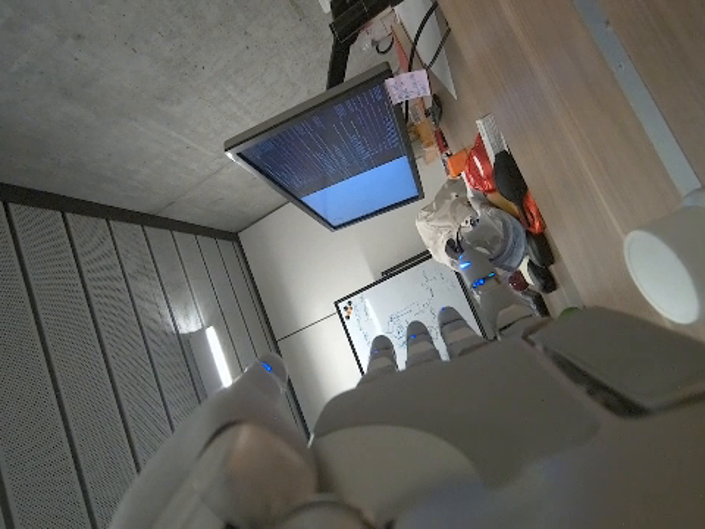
[request] The point at (149, 215) is further than the point at (547, 231) by how much? In centimetres, please. Digits only.
[reply] 130.7
[request] The point at (165, 229) is further than the point at (601, 182) by how much? In centimetres, please. Digits only.
[reply] 166.8
[request] The point at (0, 507) is further than the point at (567, 87) by how much? In centimetres, please. Digits only.
[reply] 63.3
[request] how far apart the point at (601, 182) and the point at (567, 87)
In centimetres, please. Digits only.
[reply] 8.0
[request] distance the point at (149, 215) and the point at (0, 507)
In centimetres, please. Digits only.
[reply] 135.7
